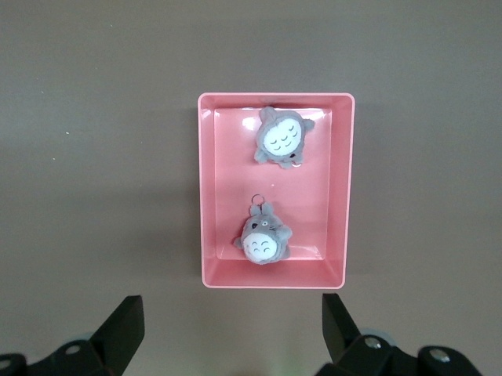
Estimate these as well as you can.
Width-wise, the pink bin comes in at 9.7 in.
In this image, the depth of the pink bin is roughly 20.4 in.
